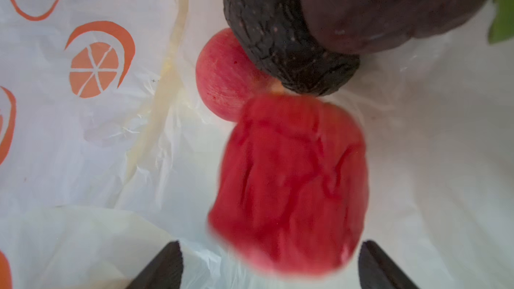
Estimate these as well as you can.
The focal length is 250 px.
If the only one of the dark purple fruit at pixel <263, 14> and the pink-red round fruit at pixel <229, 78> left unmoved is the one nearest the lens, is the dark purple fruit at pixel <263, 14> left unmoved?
yes
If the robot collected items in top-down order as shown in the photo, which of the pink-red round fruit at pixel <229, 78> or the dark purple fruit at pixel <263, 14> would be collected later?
the pink-red round fruit
